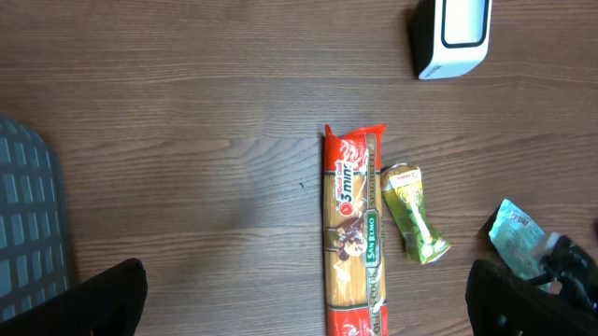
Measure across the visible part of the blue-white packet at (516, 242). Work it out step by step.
Actual size: about 7.7 cm
Edge pixels: (501, 257), (536, 223)
Size in the image = sqrt((536 - 501)^2 + (257 - 223)^2) = 49 px
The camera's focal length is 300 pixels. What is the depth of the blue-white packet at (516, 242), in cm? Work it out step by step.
Depth = focal length * actual size / size in the image = 300 * 7.7 / 49 = 47.1 cm
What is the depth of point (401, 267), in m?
0.453
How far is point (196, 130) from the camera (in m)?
0.417
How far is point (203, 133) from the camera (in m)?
0.418
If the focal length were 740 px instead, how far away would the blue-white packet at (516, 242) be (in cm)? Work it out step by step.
Depth = focal length * actual size / size in the image = 740 * 7.7 / 49 = 116.3 cm
